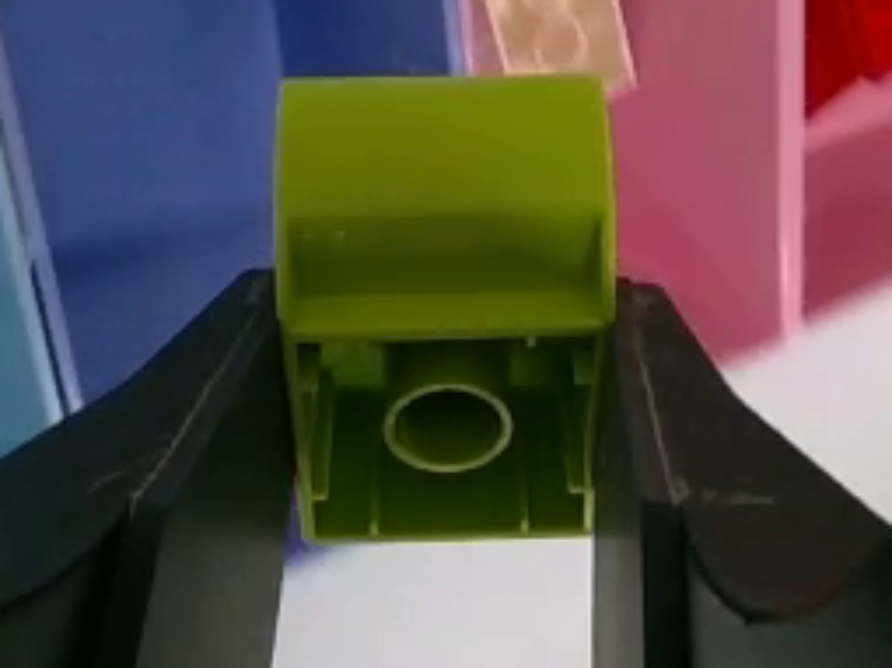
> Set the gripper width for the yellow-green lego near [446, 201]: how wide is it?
About 3.1cm.
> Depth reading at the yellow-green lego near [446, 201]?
About 12.6cm.
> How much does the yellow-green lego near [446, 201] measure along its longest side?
About 4.8cm.
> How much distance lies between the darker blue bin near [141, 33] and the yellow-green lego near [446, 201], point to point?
About 15.5cm.
